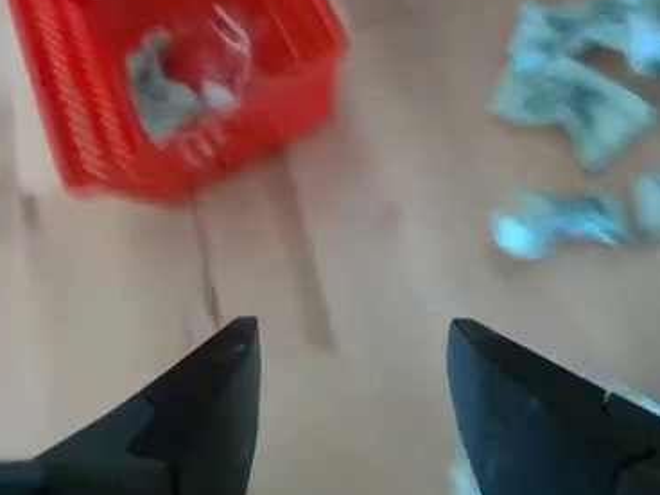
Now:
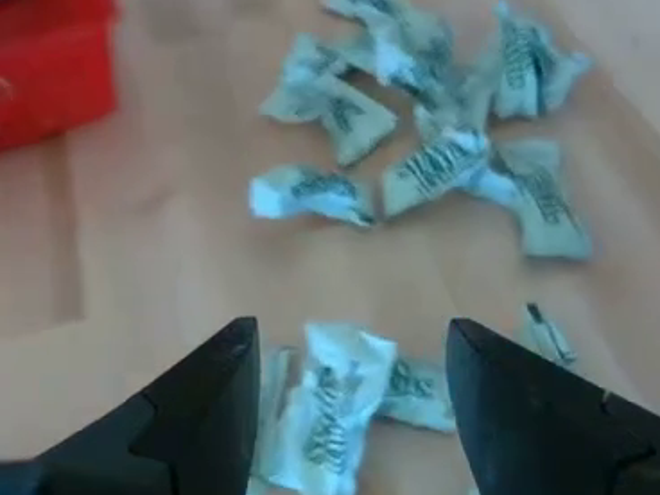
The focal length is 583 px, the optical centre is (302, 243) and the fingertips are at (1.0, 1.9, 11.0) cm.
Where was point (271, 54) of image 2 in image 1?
[495, 33]
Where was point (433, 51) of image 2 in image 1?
out of view
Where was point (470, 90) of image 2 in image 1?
out of view
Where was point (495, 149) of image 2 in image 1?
out of view
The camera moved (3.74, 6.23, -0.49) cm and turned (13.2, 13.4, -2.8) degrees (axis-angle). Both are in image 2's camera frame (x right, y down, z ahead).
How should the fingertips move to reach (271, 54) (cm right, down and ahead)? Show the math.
Same point in image 1: (495, 33)
Lens distortion: small
With the camera's turn undone = (495, 33) rotated by (-13.2, -13.4, 2.8) degrees = (352, 188)
Parallax in y = 188 - 54 = 134 px
Pixels from centre = 188 - 243 = -55 px
Depth = (focal length * move down - pixels from centre * move ahead) / parallax = (583 * 6.23 - (-55) * (-0.49)) / 134 = (3632.09 - 26.95) / 134 = 3605.14 / 134 = 26.9 cm
Right of the camera = (x - centre x) * depth / focal length = (271 - 302) * 26.9 / 583 = -1.4 cm
Down from the camera = (y - centre y) * depth / focal length = (54 - 243) * 26.9 / 583 = -8.7 cm
From the fingertips = (right, down, depth) - fingertips = (-1.4, -8.7, 26.9) - (1.0, 1.9, 11.0) = (-2.4, -10.6, 15.9) cm
Is that point where the fingertips would close? no
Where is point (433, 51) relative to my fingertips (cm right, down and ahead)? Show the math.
Same point in image 1: out of view, so can't triangulate
Depth: about 26.6 cm
Right of the camera = (x - centre x) * depth / focal length = (433 - 302) * 26.6 / 583 = 6.0 cm
Down from the camera = (y - centre y) * depth / focal length = (51 - 243) * 26.6 / 583 = -8.8 cm
From the fingertips = (right, down, depth) - fingertips = (6.0, -8.8, 26.6) - (1.0, 1.9, 11.0) = (5.0, -10.7, 15.6) cm
Is that point where the fingertips would close? no
